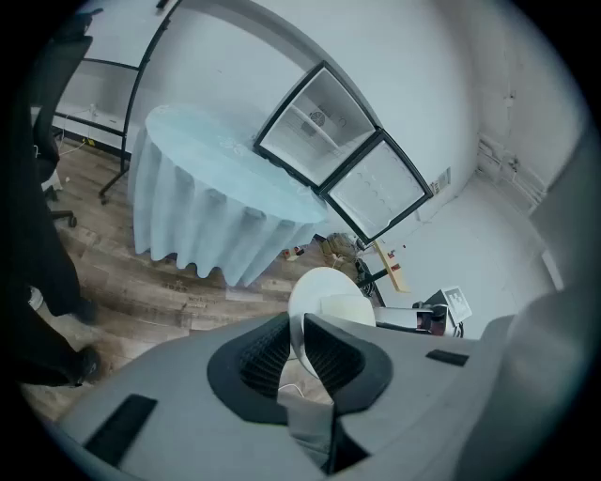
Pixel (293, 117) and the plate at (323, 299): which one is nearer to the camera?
The plate at (323, 299)
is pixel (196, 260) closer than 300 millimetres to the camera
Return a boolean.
False
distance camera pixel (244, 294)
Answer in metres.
About 0.921 metres
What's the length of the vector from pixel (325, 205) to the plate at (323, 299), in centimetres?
About 62.0 centimetres
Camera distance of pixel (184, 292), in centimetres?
About 66.8 centimetres
